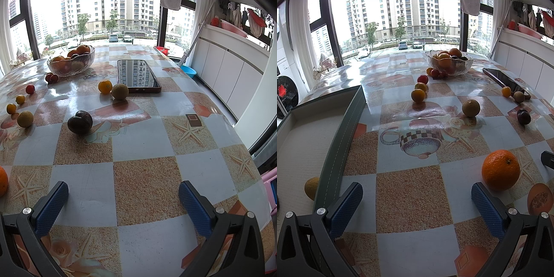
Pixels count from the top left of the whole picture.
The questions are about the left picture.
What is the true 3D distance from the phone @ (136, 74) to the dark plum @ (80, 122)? 16.9 centimeters
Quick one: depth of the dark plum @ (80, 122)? 13.7 centimeters
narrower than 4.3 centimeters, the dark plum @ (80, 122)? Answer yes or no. yes
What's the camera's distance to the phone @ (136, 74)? 23.4 centimeters
